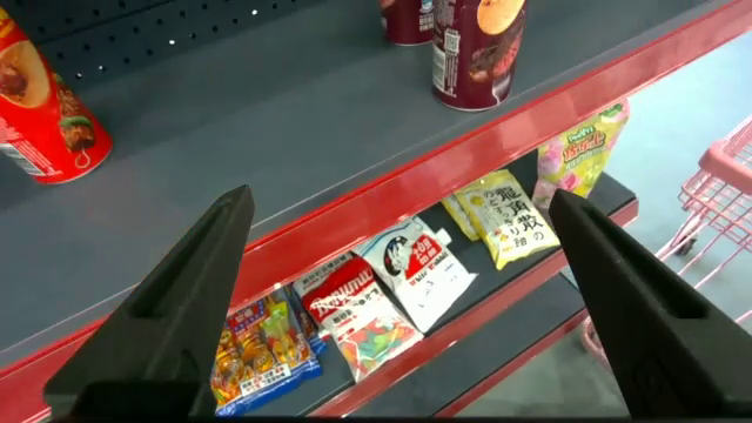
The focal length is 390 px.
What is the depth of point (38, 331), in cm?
23.7
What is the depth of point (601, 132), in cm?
65.8
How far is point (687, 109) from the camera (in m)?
1.577
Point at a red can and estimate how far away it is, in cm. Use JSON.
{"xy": [478, 27], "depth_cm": 25.2}
